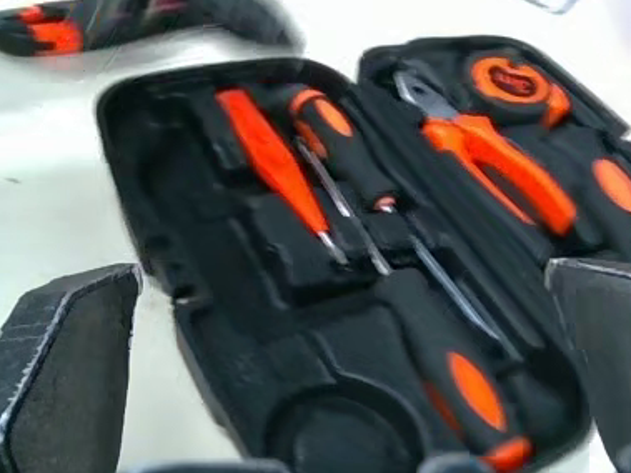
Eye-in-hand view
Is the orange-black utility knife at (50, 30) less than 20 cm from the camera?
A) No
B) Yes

A

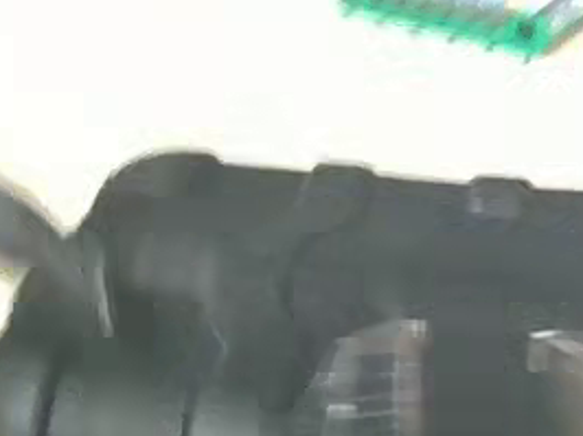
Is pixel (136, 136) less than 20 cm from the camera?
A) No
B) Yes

A

